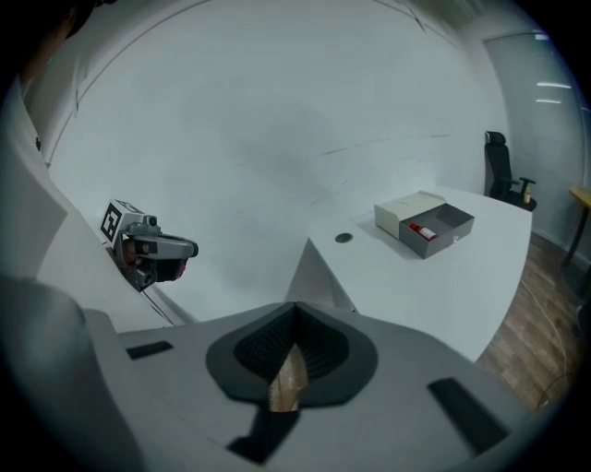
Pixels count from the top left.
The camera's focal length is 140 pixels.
Range to the point at (235,214), in centimeters?
about 50.1 cm

From where the camera stands, is the point at (220,314) or the point at (366,289) closer?
the point at (366,289)

I'm trying to figure out if the point at (404,316) or the bottle at pixel (422,230) is closer to the camera. Which?
the point at (404,316)

Tell me the distance between the point at (404,316) and the point at (366,289). Measure in centimeters.
about 10.3 cm

distance the point at (210,289) and the bottle at pixel (422,230)
Measure in centimeters.
about 87.5 cm

